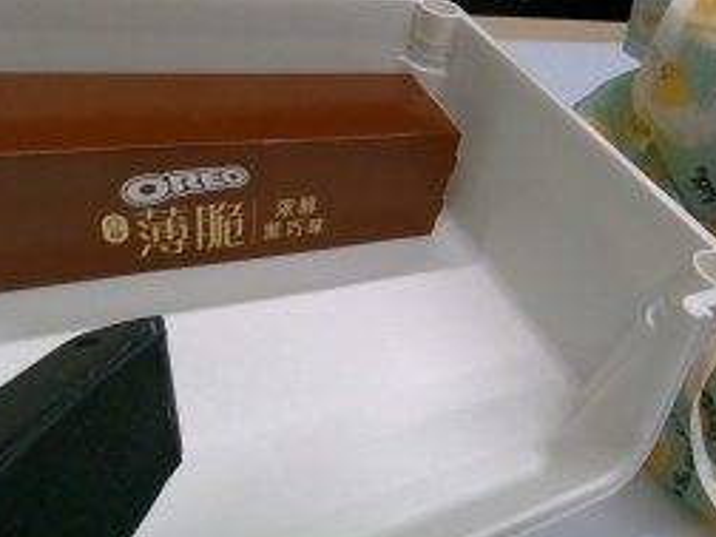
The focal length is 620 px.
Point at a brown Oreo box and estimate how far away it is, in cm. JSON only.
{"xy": [66, 174], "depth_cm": 18.8}
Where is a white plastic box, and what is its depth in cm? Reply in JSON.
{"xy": [427, 382], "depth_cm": 22.6}
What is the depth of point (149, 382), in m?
0.083
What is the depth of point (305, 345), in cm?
22.5
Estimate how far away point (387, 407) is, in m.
0.215
